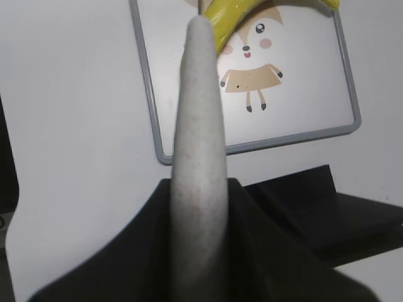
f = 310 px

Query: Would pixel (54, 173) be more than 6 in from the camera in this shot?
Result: Yep
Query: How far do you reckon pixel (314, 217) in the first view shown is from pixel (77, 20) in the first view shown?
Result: 11.9 in
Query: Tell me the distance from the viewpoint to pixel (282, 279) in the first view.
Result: 2.4 in
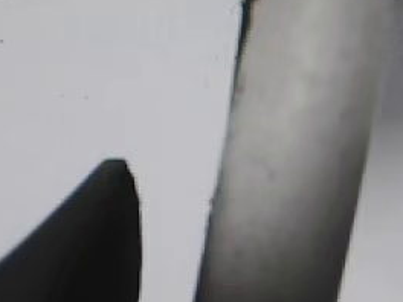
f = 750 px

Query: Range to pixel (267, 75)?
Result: 3.3 in
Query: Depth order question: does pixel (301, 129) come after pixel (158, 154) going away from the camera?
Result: Nope
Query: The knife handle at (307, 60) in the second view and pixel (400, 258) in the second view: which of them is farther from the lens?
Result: Pixel (400, 258) in the second view
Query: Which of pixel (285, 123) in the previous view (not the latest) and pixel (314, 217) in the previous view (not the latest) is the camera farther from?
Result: Pixel (285, 123) in the previous view (not the latest)
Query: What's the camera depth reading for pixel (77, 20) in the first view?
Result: 12.8 in
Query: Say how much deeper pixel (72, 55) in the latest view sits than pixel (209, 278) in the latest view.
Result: 6.0 in
